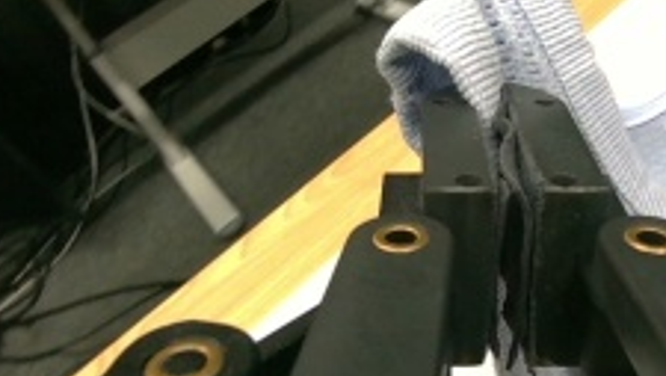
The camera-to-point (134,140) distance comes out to 184 centimeters.
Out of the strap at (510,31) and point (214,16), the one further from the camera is point (214,16).
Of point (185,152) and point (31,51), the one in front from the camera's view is point (31,51).
